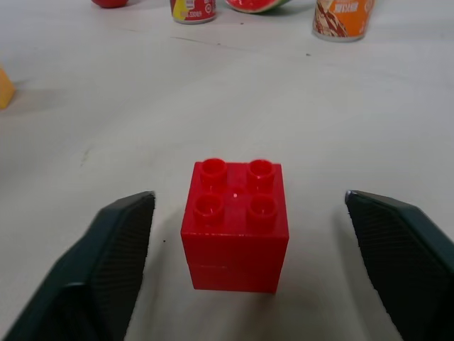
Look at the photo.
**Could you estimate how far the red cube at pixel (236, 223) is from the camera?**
It's 8.3 cm away.

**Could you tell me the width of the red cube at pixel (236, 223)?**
Approximately 3.1 cm.

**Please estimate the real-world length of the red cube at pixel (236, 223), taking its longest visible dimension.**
I make the red cube at pixel (236, 223) about 4.6 cm.

